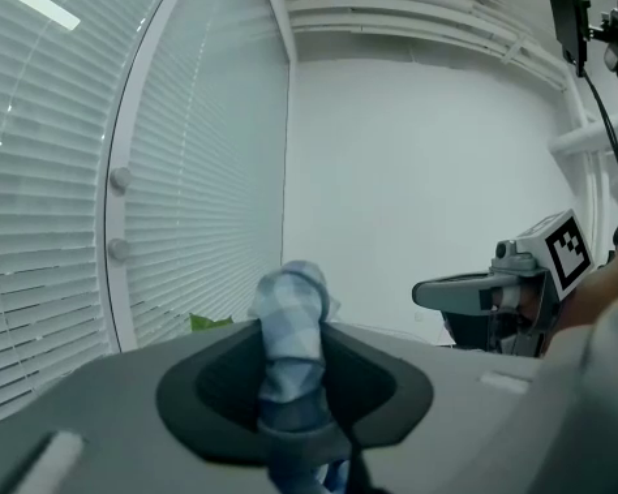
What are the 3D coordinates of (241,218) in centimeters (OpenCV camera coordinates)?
(-25.3, -10.7, 70.7)

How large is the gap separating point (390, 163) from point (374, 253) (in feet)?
2.332

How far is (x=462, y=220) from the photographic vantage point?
55.42 inches

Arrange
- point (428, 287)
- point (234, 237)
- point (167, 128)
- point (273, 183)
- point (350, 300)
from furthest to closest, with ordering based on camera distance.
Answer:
point (350, 300) > point (273, 183) > point (234, 237) > point (167, 128) > point (428, 287)

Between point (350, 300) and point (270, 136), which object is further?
point (350, 300)

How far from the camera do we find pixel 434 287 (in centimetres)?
18.6

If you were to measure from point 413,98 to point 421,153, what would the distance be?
0.511m

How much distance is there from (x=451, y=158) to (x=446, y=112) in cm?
42.4

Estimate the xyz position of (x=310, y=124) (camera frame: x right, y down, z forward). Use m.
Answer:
(0.032, -0.988, 1.409)

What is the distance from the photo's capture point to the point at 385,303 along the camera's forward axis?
1.557 meters

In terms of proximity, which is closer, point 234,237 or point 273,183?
point 234,237

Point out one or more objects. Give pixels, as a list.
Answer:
- cloth (294,319)

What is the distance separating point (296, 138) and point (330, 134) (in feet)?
0.898

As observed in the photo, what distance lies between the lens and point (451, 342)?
1.579 m

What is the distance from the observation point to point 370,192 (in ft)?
4.732

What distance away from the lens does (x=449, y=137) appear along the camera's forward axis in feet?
4.354

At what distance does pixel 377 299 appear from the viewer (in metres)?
1.555

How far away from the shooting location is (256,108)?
71.6cm
